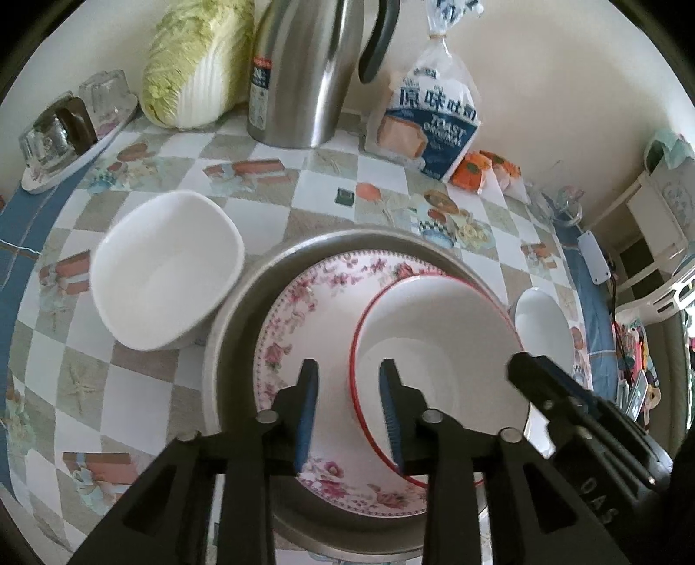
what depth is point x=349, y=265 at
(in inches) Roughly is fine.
7 inches
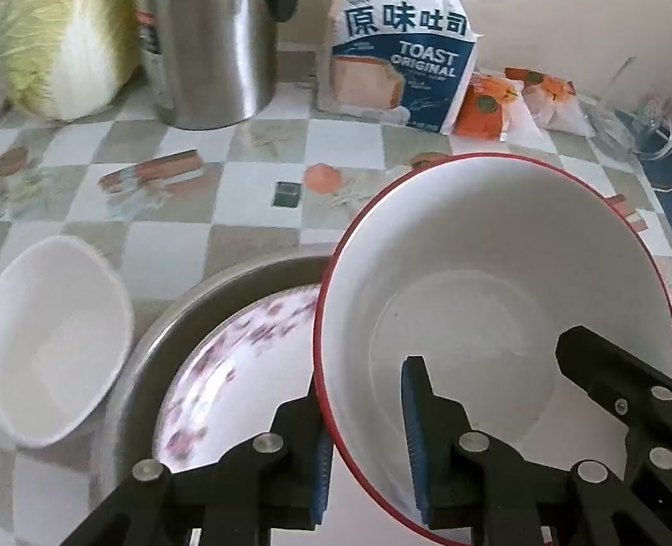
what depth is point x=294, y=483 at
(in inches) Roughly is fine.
3 inches
